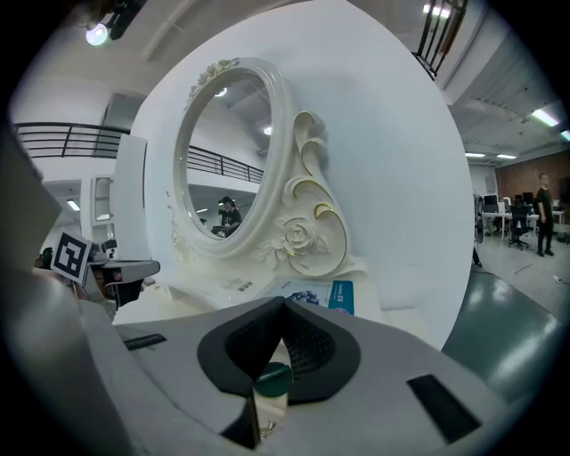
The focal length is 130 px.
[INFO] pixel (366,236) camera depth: 0.232 m
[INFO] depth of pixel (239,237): 0.295 m
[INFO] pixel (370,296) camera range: 0.169 m
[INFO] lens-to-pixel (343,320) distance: 0.067 m
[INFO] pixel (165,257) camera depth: 0.630 m
